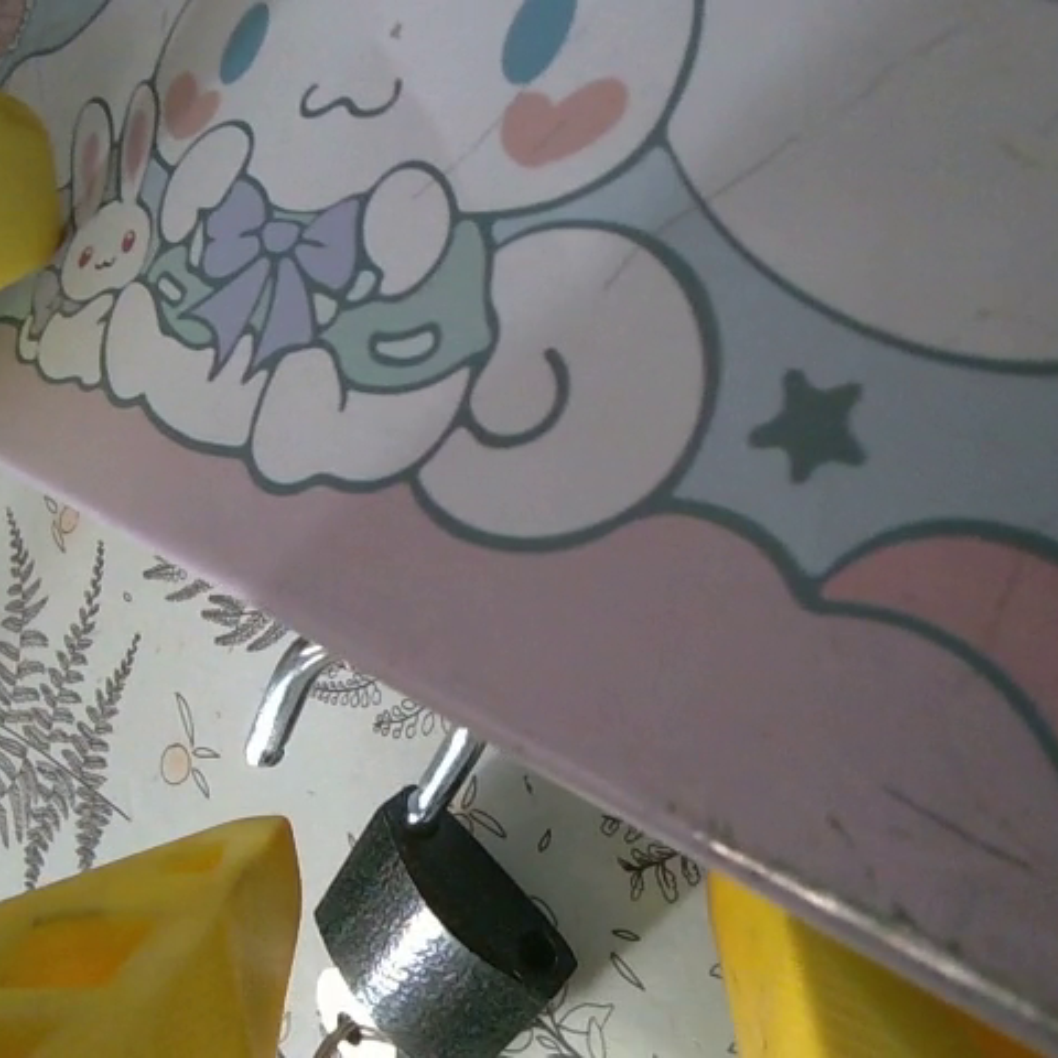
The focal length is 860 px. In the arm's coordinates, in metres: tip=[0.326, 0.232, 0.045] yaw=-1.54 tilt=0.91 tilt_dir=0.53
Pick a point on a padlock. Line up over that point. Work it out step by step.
Padlock: at (446, 953)
Where the gripper would land: (621, 846)
Offset right in the picture ≈ -0.016 m
Offset up in the picture ≈ -0.012 m
Picture right, in the arm's axes = (cos(yaw), sin(yaw)) = (cos(-1.54), sin(-1.54)) = (0.031, -1.000)
Picture up, in the arm's axes = (-sin(yaw), cos(yaw)) = (1.000, 0.031)
Move = offset right * picture right + offset up * picture up = -0.016 * (0.031, -1.000) + (-0.012) * (1.000, 0.031) = (-0.012, 0.016) m
New position = tip + move = (0.326, 0.232) + (-0.012, 0.016) = (0.314, 0.248) m
Distance to move = sqrt((-0.012)^2 + 0.016^2) = 0.02000 m
Lined up before moving (within 0.02 m)? 0.02000 >= 0.02, so no
